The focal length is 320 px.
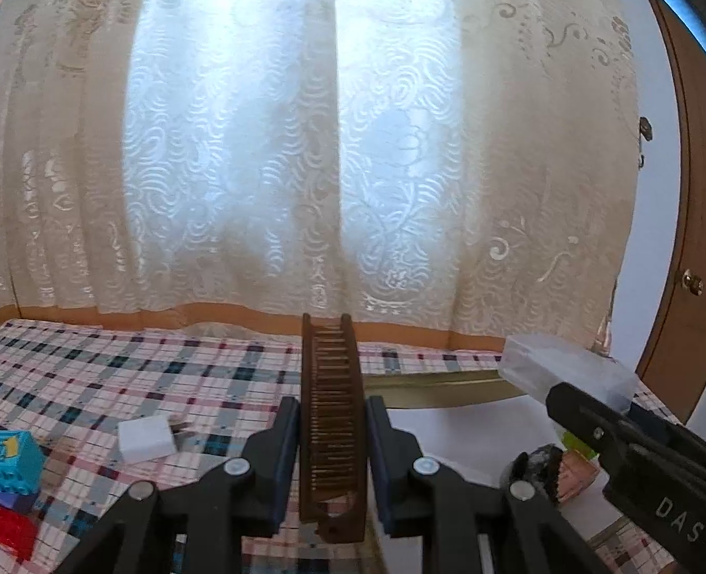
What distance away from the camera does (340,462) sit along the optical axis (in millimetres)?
97

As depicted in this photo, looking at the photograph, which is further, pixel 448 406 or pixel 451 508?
pixel 448 406

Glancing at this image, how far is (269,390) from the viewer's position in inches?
12.21

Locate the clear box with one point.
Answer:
[566, 371]

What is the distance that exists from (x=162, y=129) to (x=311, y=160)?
187mm

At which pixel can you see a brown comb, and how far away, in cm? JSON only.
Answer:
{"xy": [333, 402], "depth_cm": 11.2}

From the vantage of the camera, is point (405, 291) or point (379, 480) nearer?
point (379, 480)

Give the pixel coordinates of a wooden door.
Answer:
[696, 229]

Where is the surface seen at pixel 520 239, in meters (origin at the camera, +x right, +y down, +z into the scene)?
(0.221, -0.068, 0.381)

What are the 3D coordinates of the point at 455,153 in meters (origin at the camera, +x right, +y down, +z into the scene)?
(0.118, -0.154, 0.331)

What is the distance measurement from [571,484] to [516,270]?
28.4cm

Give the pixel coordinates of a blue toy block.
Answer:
[6,460]

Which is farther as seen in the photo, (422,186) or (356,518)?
(422,186)

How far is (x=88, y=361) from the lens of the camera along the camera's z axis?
0.292m

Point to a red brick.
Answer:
(1, 528)

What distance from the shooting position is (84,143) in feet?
0.893

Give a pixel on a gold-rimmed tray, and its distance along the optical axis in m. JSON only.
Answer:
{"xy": [445, 386], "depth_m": 0.291}

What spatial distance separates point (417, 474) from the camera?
0.071 metres

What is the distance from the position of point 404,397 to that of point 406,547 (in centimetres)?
14.5

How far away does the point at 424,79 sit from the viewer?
296 mm

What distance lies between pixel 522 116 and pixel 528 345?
322 millimetres

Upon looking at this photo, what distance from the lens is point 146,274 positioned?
355mm

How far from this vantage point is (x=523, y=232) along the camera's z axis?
0.377 metres
